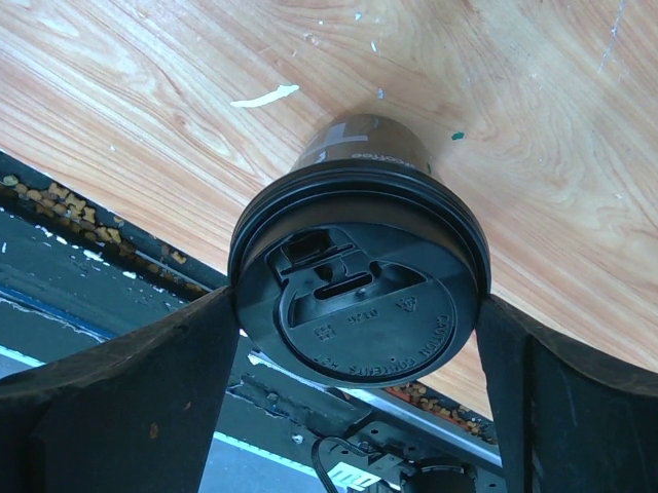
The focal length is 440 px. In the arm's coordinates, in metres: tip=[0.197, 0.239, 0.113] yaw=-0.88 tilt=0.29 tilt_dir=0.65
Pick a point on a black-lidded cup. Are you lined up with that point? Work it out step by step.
Black-lidded cup: pixel (358, 266)
Going straight down, the gripper lands at: (356, 297)
Gap right in the picture ≈ 0.002 m
Gap up in the picture ≈ 0.021 m
Picture right, in the arm's axes = (cos(yaw), sin(yaw)) = (cos(-0.88), sin(-0.88)) = (0.637, -0.771)
Picture up, in the arm's axes = (-sin(yaw), cos(yaw)) = (0.771, 0.637)
Move = gap right × picture right + gap up × picture up = 0.002 × (0.637, -0.771) + 0.021 × (0.771, 0.637) = (0.017, 0.012) m
New position = tip + move = (0.197, 0.239) + (0.017, 0.012) = (0.214, 0.251) m
Distance to move = √(0.017² + 0.012²) = 0.021 m
Lined up (within 0.02 m)? 0.021 ≥ 0.02, so no
